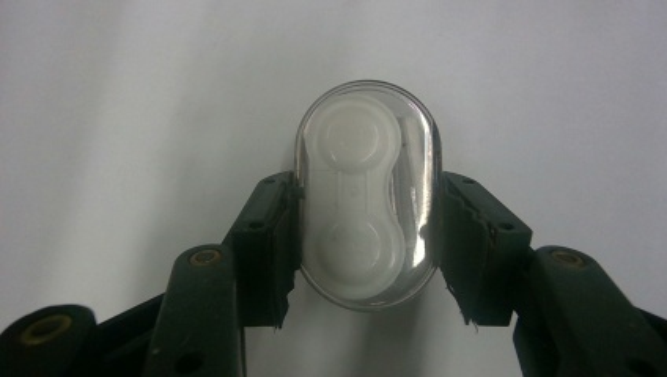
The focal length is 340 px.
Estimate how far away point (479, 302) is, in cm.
7.4
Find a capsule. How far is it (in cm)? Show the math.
Position in the image: (367, 168)
Opposite edges: (368, 80), (368, 310)
Span in the image = 310 − 80 = 230 px
True span ≈ 5.5 cm
Depth = focal length × true span / span in the image = 340 × 5.5 / 230 = 8.1 cm
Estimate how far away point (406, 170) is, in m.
0.083
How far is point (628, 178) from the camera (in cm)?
12.0
